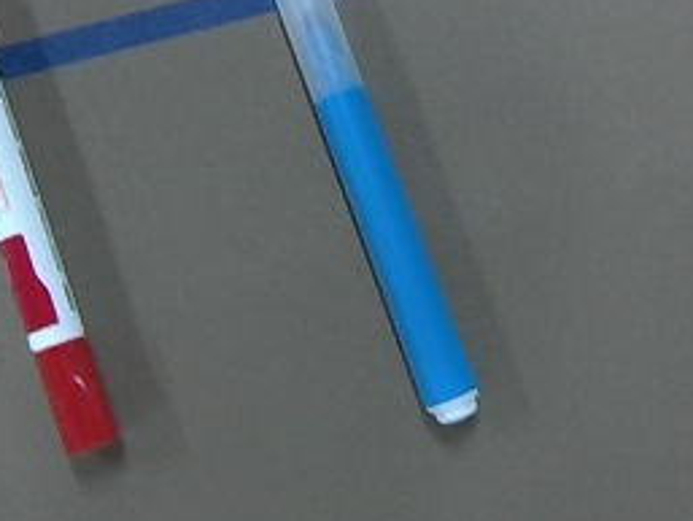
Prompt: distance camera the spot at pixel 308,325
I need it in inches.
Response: 14.4 inches

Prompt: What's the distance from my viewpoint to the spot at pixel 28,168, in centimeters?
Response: 36.9 centimeters

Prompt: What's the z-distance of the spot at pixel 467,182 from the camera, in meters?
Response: 0.358 meters

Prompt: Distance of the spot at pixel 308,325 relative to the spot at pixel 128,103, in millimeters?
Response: 84 millimeters

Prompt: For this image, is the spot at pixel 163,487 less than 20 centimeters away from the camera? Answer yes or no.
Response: no

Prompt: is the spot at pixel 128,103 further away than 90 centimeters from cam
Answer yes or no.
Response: no

